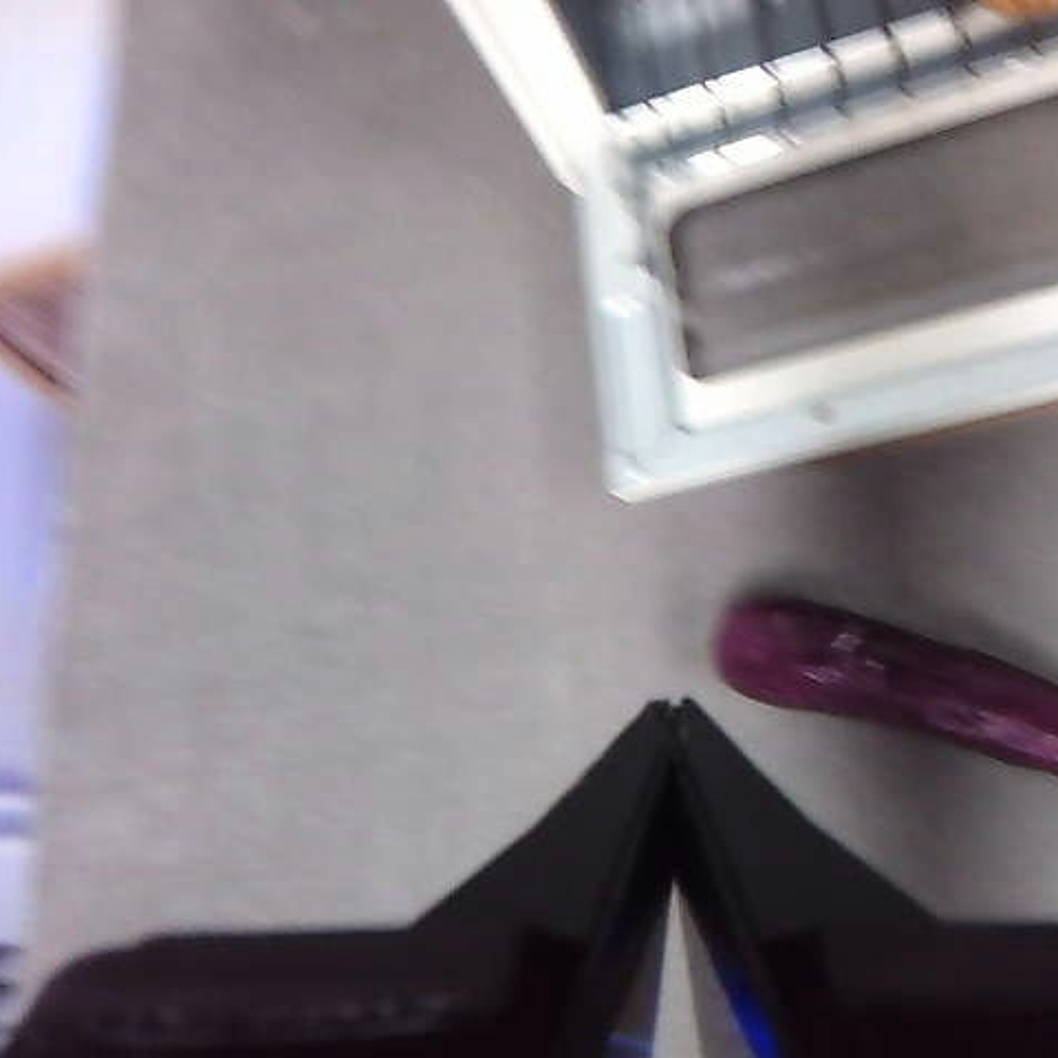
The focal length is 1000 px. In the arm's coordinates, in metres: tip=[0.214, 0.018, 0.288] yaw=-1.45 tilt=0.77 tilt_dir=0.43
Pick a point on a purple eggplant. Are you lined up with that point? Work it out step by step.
Purple eggplant: pixel (920, 688)
Where the gripper would land if lowered vertically: (894, 862)
Error right in the image ~ 0.018 m
Error up in the image ~ 0.056 m
Image right, in the arm's axes = (cos(yaw), sin(yaw)) = (cos(-1.45), sin(-1.45)) = (0.121, -0.993)
Image up, in the arm's axes = (-sin(yaw), cos(yaw)) = (0.993, 0.121)
Move = error right * image right + error up * image up = 0.018 * (0.121, -0.993) + 0.056 * (0.993, 0.121) = (0.058, -0.011) m
New position = tip + move = (0.214, 0.018) + (0.058, -0.011) = (0.272, 0.007) m
Length of the move = sqrt(0.058**2 + (-0.011)**2) = 0.059 m
Lined up (within 0.02 m)? 0.059 >= 0.02, so no
